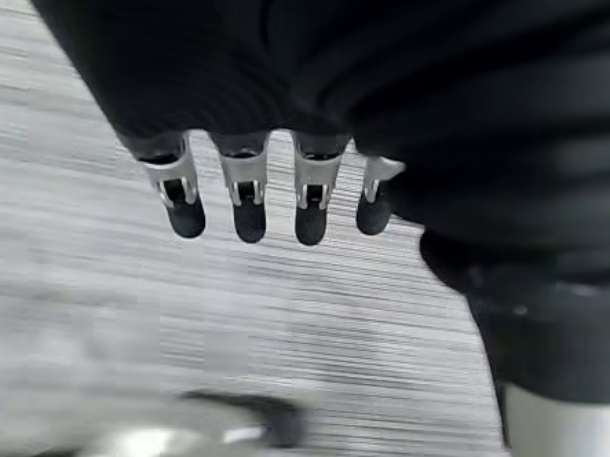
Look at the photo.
Which has the larger depth value, the point at (252, 194) or the point at (273, 48)?
point at (252, 194)

Pick the farther one: the point at (493, 135) or the point at (446, 357).
point at (446, 357)

Give me the depth of the point at (66, 380). Answer in mm.
505

In the actual world, the point at (493, 135) is how far from the point at (446, 357) (mm)?
620

